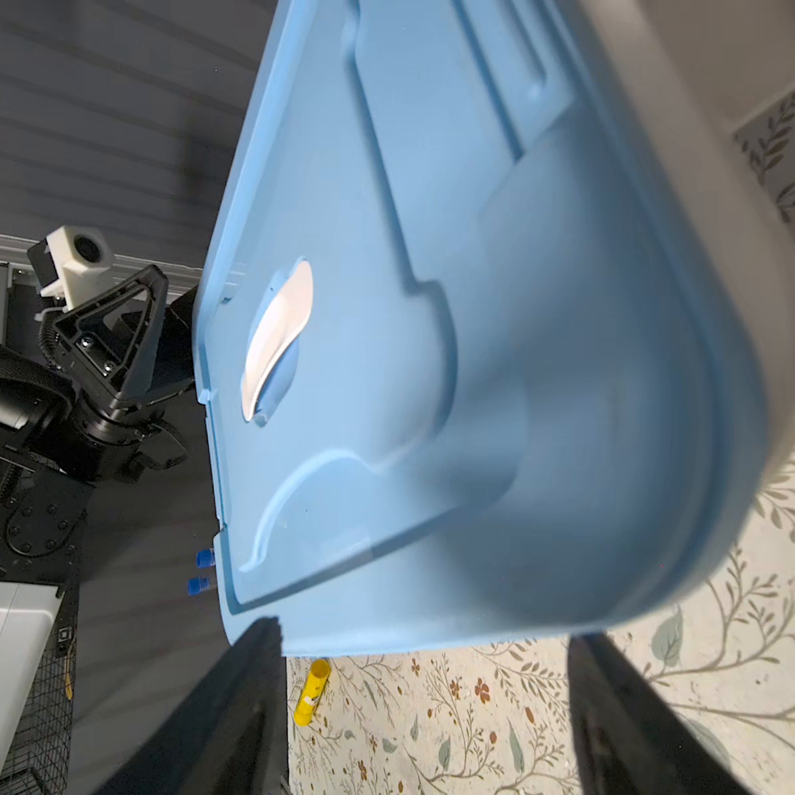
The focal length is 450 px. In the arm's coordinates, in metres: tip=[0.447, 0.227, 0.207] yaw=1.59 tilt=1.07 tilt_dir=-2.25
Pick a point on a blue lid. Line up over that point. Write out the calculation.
Blue lid: at (510, 415)
Spot straight below the gripper: (448, 633)
Offset right in the picture ≈ 0.023 m
Offset up in the picture ≈ 0.044 m
Picture right, in the arm's axes = (cos(yaw), sin(yaw)) = (cos(1.59), sin(1.59)) = (-0.019, 1.000)
Picture up, in the arm's axes = (-sin(yaw), cos(yaw)) = (-1.000, -0.019)
Move = offset right × picture right + offset up × picture up = 0.023 × (-0.019, 1.000) + 0.044 × (-1.000, -0.019) = (-0.044, 0.022) m
New position = tip + move = (0.447, 0.227) + (-0.044, 0.022) = (0.403, 0.249) m
Length of the move = √((-0.044)² + 0.022²) = 0.049 m
Lined up before moving (within 0.02 m)? 0.049 ≥ 0.02, so no
